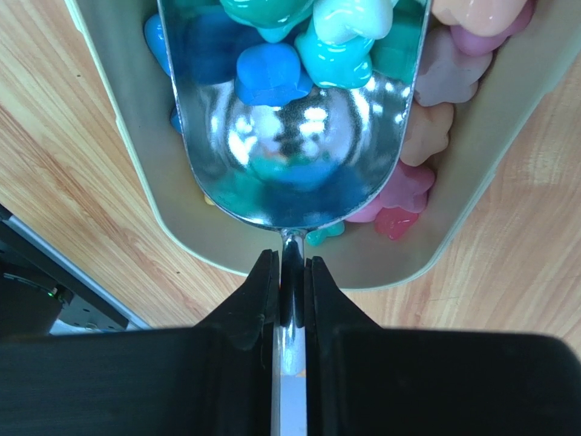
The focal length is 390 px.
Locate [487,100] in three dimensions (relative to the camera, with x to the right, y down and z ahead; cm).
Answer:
(5.5, -3.3, 10.7)

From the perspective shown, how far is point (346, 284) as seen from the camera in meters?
0.162

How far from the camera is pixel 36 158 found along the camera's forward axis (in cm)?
20.0

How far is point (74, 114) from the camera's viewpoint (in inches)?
6.70

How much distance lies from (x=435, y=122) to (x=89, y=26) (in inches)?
3.83

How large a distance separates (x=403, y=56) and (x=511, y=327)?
24.3 centimetres

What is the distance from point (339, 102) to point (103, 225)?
19.3 cm

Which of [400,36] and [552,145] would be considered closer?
[400,36]

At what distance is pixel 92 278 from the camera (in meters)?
0.323

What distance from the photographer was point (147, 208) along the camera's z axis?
222mm

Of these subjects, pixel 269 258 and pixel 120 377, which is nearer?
pixel 120 377

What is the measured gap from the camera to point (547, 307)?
0.780ft

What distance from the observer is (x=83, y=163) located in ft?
0.646

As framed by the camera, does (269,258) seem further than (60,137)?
No

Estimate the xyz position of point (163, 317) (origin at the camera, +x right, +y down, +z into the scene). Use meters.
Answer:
(-0.120, 0.094, 0.371)

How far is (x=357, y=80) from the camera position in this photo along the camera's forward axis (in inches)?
4.08

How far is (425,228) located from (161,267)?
201 millimetres

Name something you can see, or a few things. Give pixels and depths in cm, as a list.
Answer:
- metal scoop (296, 136): 11.3 cm
- tan tray (133, 118): 11.2 cm
